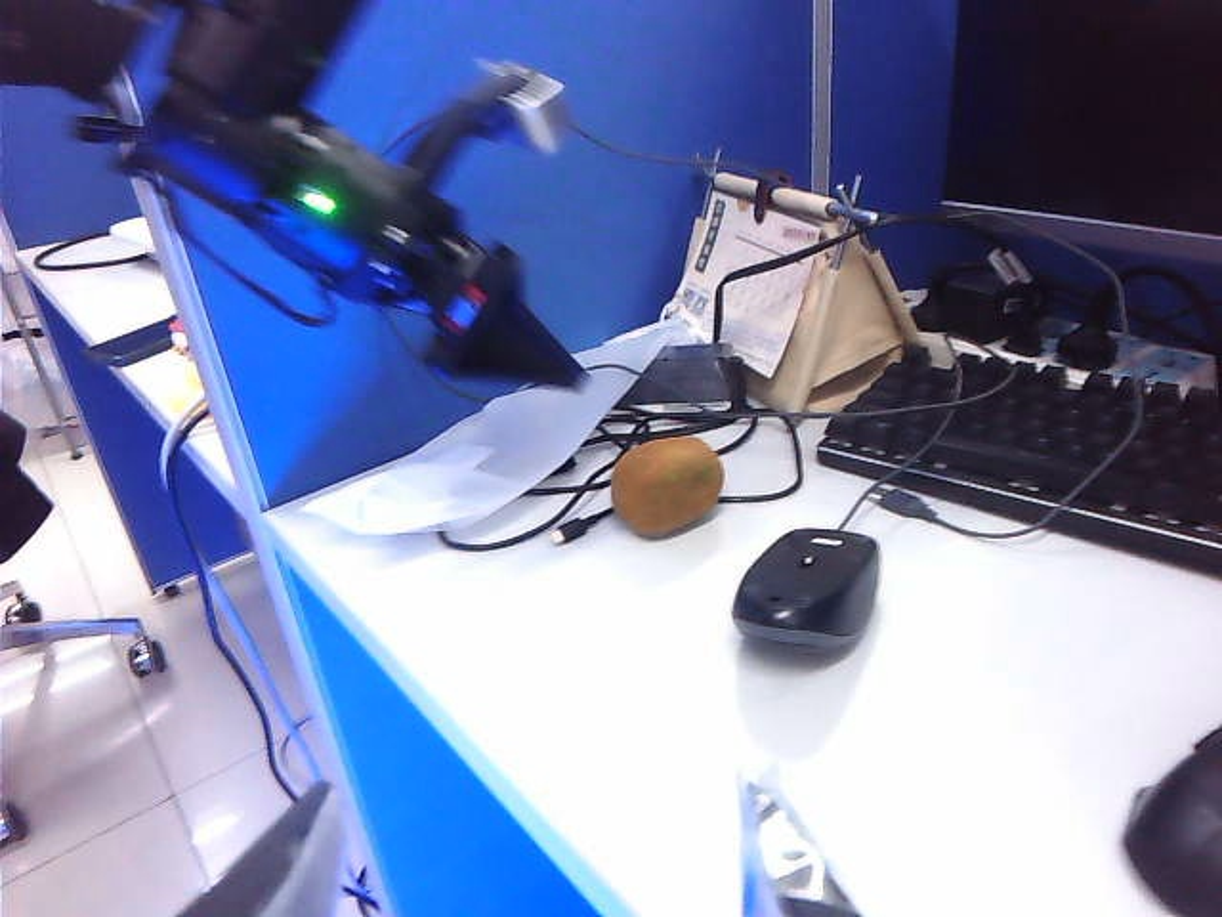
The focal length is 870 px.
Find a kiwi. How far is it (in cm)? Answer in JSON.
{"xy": [669, 482], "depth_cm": 50.7}
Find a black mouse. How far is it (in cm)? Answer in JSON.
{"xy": [804, 597], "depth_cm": 39.9}
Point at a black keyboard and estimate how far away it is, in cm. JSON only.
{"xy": [1020, 447], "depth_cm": 50.7}
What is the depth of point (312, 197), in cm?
35.2
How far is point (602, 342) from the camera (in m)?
0.75
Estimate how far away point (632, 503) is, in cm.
51.4
